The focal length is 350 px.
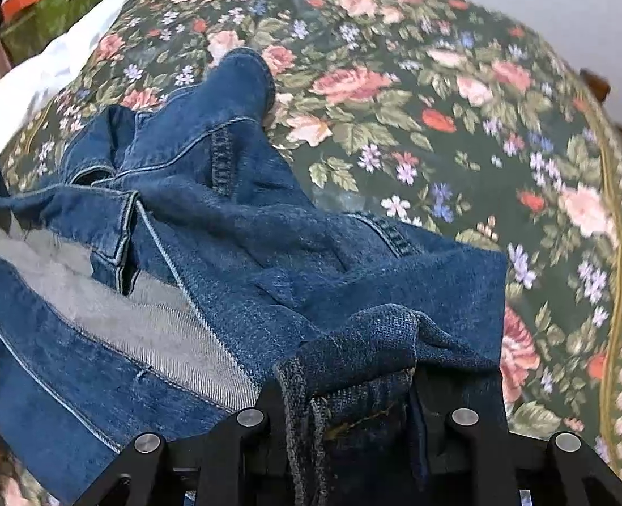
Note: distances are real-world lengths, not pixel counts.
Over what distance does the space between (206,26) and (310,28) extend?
0.429ft

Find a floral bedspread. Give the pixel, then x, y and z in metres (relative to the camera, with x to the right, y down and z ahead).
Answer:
(410, 93), at (0.075, -0.126, 0.246)

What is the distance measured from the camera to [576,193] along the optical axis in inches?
8.16

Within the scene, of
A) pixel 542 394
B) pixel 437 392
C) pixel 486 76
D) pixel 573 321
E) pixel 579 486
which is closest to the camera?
pixel 579 486

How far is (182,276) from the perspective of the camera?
150mm

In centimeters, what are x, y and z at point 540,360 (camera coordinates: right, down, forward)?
(12.2, 5.9, 15.2)

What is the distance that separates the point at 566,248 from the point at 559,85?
0.696 feet

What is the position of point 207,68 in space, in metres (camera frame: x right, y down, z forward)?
(-0.129, -0.216, 0.361)

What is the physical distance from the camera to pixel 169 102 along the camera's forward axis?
234mm

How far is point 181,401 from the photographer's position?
133mm

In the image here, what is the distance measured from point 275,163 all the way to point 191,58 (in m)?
0.282

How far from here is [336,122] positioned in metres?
0.223

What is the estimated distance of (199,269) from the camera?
0.154 metres

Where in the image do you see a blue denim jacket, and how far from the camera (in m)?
(195, 229), 0.168 m

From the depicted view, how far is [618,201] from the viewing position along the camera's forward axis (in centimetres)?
20.0

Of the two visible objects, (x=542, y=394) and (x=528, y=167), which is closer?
(x=542, y=394)

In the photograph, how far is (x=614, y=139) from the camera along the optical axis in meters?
0.234

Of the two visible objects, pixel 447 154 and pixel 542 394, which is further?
pixel 447 154

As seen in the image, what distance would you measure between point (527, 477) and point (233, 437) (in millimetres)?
70
